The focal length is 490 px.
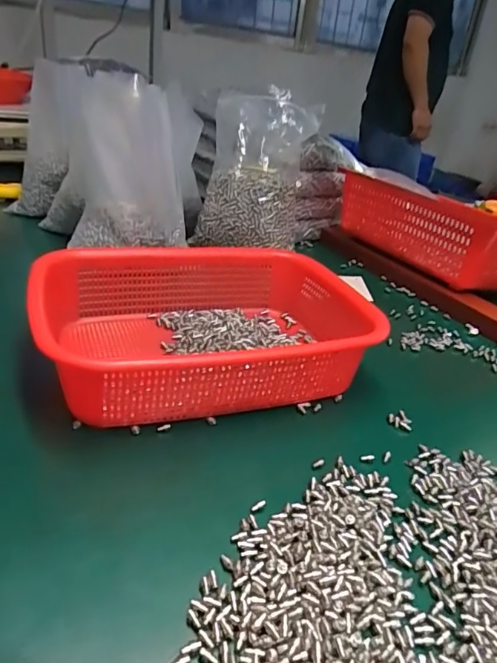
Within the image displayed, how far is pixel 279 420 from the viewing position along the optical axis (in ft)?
1.332

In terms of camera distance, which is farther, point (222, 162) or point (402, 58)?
point (402, 58)

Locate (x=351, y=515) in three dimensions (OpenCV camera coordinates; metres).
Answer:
(0.066, 0.118, 0.312)

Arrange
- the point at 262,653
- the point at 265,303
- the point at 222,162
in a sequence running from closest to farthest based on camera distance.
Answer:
1. the point at 262,653
2. the point at 265,303
3. the point at 222,162

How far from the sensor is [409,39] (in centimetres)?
187.1

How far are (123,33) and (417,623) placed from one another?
191.3 centimetres

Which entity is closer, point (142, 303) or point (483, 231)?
point (142, 303)

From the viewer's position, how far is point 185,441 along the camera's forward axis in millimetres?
377

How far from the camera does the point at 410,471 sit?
364 millimetres

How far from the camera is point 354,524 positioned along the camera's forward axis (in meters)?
0.306

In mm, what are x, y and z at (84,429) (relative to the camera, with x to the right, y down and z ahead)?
(-122, 73, 361)

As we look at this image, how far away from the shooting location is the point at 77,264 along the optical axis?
466 millimetres

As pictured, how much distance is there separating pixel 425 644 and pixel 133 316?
1.242 feet

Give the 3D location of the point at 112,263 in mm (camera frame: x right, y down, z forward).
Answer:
(-134, -67, 480)

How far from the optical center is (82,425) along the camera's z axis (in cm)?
35.9

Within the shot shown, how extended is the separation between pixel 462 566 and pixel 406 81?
205.3 cm

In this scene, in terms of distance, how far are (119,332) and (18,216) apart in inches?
16.16

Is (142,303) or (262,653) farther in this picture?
(142,303)

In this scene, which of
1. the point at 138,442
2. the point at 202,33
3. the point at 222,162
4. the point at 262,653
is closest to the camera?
the point at 262,653

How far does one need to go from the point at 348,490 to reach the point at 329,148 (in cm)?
57.6

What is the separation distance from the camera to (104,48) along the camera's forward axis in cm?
166.7

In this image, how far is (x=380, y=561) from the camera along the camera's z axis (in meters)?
0.288

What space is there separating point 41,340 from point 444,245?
1.716 feet
